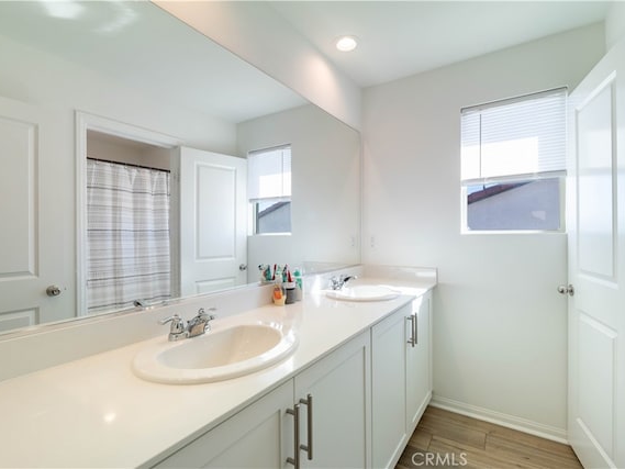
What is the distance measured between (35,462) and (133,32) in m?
1.26

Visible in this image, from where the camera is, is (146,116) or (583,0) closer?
(146,116)

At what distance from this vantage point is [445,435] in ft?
6.48

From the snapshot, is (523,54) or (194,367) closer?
(194,367)

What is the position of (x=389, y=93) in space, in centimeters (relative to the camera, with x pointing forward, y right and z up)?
(249, 59, 108)

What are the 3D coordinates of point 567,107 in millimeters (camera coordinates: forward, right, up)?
(1880, 1473, 737)

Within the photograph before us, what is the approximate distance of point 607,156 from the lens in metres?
1.46

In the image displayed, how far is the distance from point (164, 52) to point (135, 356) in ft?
3.62

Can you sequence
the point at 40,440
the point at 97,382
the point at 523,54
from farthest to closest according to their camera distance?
1. the point at 523,54
2. the point at 97,382
3. the point at 40,440

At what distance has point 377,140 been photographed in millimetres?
2542

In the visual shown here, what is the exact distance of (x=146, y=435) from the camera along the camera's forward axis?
0.64m

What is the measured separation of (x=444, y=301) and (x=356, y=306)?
96 centimetres

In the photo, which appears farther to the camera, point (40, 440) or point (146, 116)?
point (146, 116)

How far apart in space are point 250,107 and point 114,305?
1122 millimetres

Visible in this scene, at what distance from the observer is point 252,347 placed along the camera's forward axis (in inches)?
49.8

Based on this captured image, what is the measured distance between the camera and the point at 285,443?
2.96 feet

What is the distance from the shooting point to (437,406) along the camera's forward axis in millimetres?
2272

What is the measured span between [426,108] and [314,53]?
35.1 inches

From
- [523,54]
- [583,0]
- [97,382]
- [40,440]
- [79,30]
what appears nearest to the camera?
[40,440]

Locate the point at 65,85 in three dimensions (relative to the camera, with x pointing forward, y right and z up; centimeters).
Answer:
(97, -75, 45)

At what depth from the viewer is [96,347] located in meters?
1.02

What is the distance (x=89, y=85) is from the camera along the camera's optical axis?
102 cm

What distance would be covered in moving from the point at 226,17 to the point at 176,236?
102 cm
